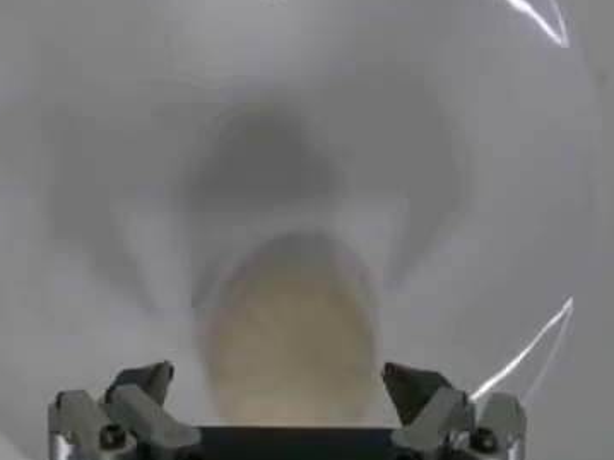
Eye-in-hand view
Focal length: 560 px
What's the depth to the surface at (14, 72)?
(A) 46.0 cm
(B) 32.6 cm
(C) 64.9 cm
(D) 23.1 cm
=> D
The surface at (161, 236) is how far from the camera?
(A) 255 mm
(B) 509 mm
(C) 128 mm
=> A
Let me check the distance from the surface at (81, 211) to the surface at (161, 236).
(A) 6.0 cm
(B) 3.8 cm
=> B
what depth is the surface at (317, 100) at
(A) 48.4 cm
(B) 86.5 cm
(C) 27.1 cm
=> C
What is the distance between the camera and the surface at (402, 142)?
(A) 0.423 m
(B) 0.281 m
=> B
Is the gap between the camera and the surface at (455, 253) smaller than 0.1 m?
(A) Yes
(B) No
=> B
